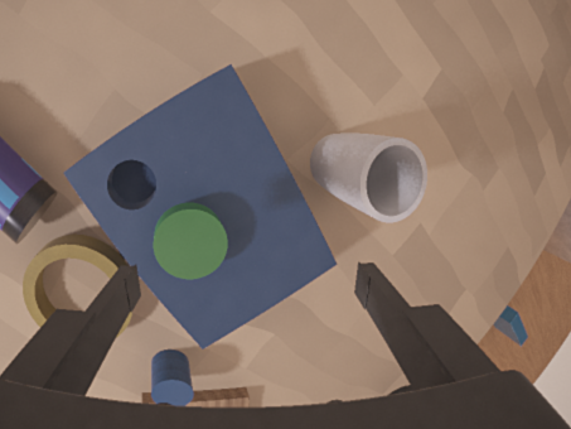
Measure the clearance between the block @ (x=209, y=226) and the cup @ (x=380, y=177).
2.4 cm
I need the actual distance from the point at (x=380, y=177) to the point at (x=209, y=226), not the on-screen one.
14.8 cm
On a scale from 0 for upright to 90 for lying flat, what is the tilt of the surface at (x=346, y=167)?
1 degree
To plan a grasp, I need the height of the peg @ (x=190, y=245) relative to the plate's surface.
1.7 cm
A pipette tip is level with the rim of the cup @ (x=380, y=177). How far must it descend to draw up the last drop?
8.3 cm
